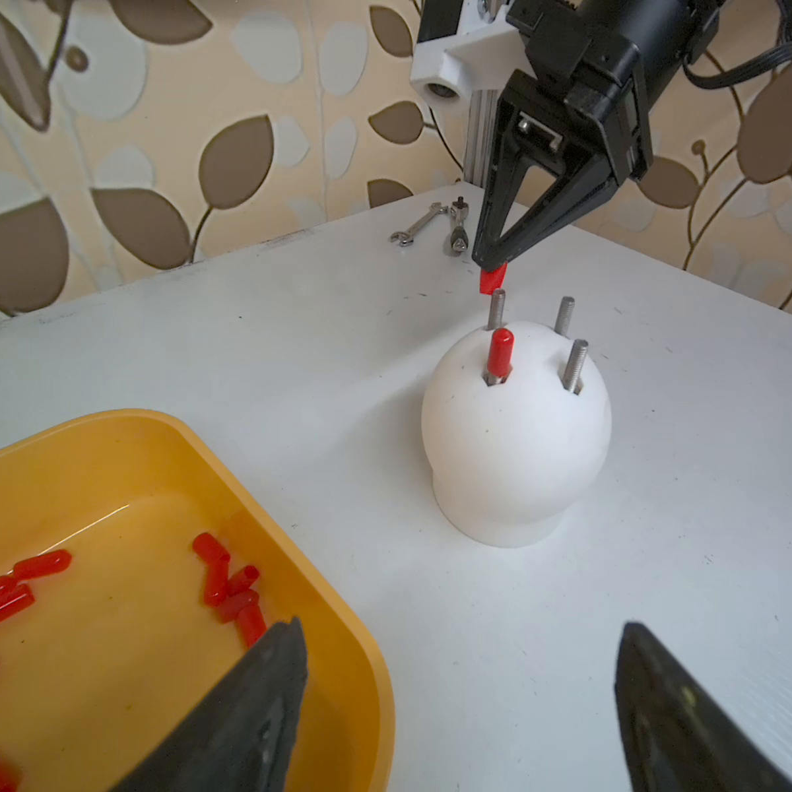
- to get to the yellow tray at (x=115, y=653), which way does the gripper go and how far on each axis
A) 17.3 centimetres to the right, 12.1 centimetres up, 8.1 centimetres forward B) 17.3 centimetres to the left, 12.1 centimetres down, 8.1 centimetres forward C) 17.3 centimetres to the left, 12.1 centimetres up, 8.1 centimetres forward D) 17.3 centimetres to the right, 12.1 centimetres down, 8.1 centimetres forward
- B
